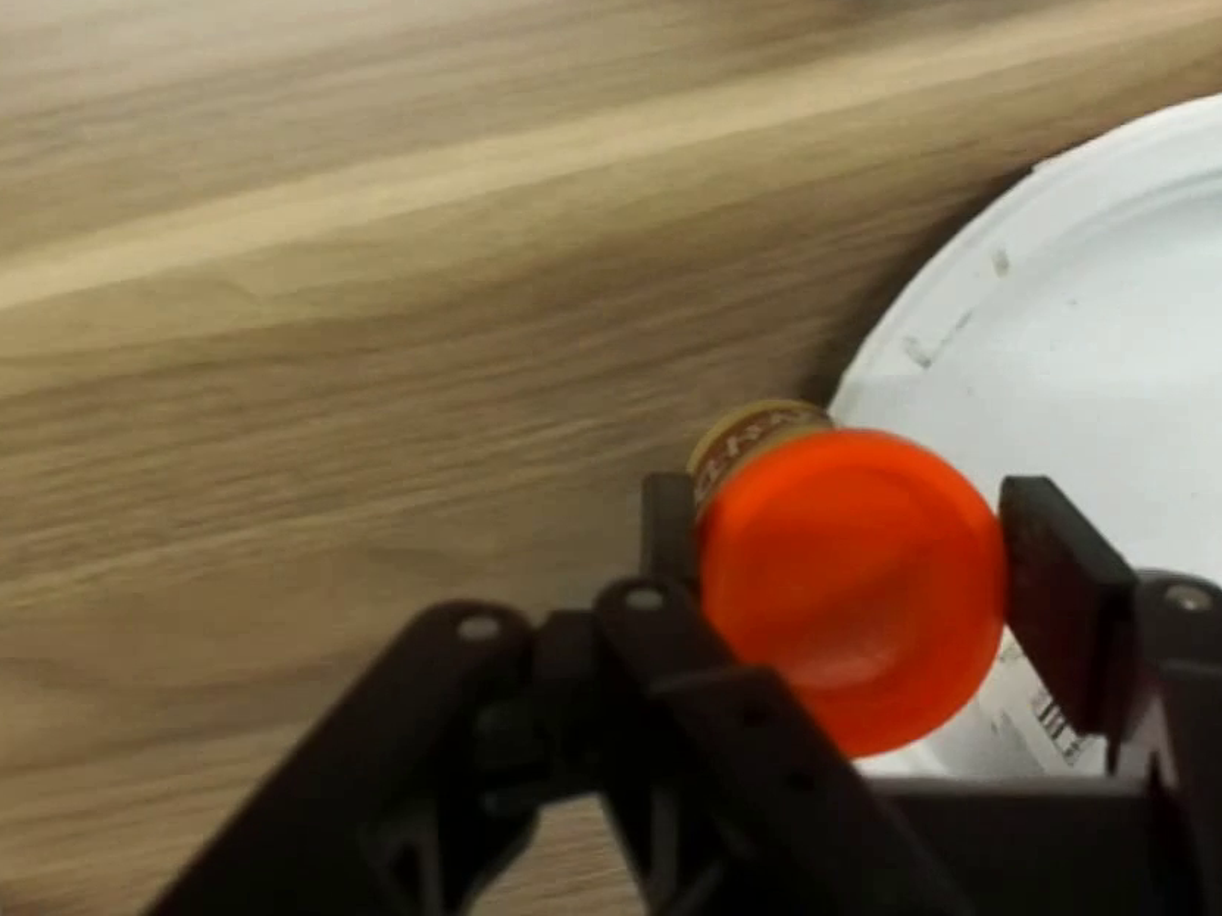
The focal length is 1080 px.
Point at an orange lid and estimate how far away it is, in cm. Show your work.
Location: (849, 535)
Edge pixels: (742, 468), (979, 684)
Apparent size = sqrt((979 - 742)**2 + (684 - 468)**2) = 321 px
Actual size ~ 5.0 cm
Distance = focal length * actual size / apparent size = 1080 * 5.0 / 321 = 16.8 cm
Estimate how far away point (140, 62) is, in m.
0.226
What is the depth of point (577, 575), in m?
0.270
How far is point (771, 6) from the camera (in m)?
0.232
